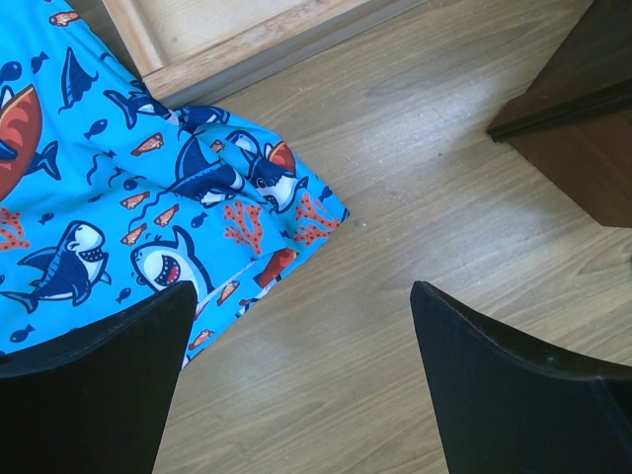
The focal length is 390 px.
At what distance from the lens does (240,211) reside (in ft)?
0.934

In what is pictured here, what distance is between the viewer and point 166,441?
31.5cm

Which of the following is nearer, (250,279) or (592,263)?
(250,279)

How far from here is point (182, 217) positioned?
29.6 cm

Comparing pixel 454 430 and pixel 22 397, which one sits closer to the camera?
pixel 22 397

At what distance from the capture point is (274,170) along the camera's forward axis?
0.293 metres

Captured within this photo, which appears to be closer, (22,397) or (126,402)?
(22,397)

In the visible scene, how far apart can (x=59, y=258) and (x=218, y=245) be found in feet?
0.390

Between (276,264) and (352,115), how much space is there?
0.436ft

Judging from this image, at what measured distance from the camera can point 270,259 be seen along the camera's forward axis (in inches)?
11.85

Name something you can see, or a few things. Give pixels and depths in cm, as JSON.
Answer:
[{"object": "blue shark-patterned cloth", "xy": [118, 197], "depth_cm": 29.2}]

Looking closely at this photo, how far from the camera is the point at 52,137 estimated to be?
257 millimetres

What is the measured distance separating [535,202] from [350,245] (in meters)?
0.163

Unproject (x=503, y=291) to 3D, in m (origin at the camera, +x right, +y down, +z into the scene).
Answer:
(0.158, 0.043, 0.330)

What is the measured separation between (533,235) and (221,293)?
0.265 m

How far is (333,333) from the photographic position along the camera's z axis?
12.59 inches

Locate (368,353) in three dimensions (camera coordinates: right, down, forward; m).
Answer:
(0.042, 0.093, 0.324)

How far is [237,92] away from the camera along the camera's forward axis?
0.299 meters
